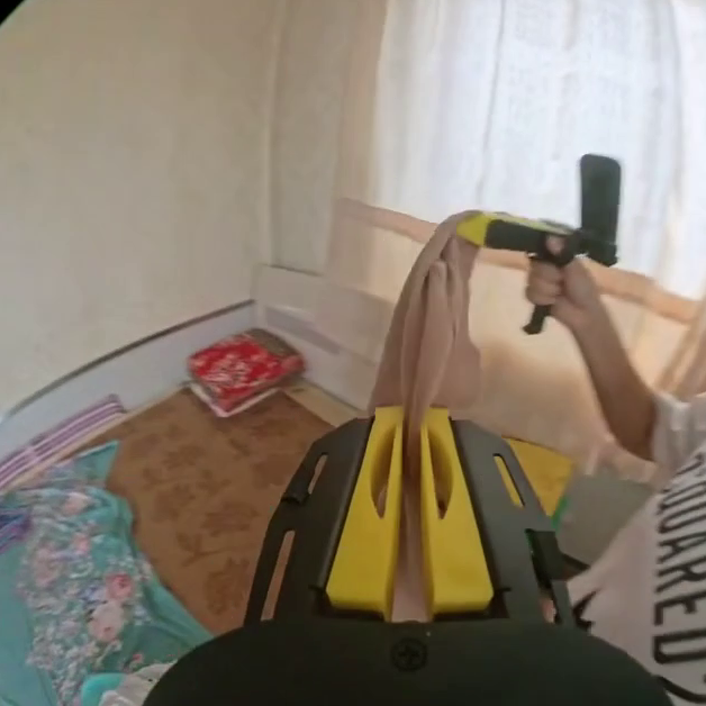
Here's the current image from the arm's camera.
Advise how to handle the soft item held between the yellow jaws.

Keep a gentle but firm grip on the fabric and move it slowly so it doesn't slip, snag or stretch.

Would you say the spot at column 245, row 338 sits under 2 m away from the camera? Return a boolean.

false

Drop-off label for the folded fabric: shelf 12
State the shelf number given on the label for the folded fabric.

The folded fabric should go on shelf 12.

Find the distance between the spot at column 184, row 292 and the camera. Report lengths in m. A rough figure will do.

From the viewpoint of this photo, the spot at column 184, row 292 is 2.6 m away.

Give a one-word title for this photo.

Housework

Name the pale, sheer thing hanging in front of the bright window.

It is a curtain.

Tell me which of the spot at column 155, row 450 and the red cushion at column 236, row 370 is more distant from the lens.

Of the spot at column 155, row 450 and the red cushion at column 236, row 370, the more distant from the viewpoint is the red cushion at column 236, row 370.

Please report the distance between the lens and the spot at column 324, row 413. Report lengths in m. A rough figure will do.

The distance from the camera to the spot at column 324, row 413 comes out to 2.3 m.

